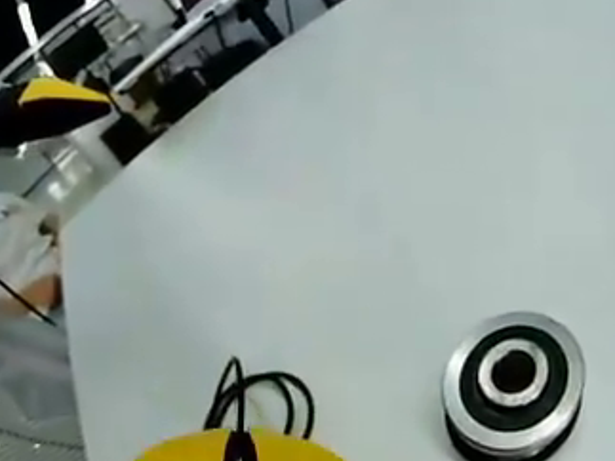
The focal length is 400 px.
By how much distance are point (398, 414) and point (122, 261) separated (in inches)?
10.45

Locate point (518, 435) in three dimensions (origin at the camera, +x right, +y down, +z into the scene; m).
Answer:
(0.056, 0.050, 0.082)

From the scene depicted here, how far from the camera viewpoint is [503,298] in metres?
0.134

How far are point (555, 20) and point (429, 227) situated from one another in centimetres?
25.4

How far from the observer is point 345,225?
20.8cm

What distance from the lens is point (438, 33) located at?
0.349 meters

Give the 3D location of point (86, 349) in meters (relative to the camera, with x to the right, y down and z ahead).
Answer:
(-0.148, 0.083, 0.237)

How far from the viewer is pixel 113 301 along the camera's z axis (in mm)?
268

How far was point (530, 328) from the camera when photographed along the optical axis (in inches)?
3.97

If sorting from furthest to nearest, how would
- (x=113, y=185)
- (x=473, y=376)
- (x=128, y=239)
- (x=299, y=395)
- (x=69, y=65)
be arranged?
1. (x=69, y=65)
2. (x=113, y=185)
3. (x=128, y=239)
4. (x=299, y=395)
5. (x=473, y=376)

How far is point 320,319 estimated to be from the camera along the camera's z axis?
17.0 centimetres

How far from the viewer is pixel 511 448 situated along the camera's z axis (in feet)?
0.269

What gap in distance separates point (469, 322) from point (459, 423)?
0.048 m

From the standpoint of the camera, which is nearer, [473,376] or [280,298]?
[473,376]

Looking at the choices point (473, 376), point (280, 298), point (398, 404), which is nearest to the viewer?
point (473, 376)

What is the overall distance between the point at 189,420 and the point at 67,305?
0.218 m

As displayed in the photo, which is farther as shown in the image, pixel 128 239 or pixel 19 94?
pixel 128 239

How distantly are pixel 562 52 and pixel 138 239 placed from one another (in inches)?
14.71

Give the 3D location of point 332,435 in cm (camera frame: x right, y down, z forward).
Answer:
(1.1, 7.0, 12.6)

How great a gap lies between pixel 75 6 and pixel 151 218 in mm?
4506

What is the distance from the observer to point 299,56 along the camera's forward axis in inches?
20.62

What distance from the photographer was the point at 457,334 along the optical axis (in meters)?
0.133

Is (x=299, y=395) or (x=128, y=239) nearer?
(x=299, y=395)
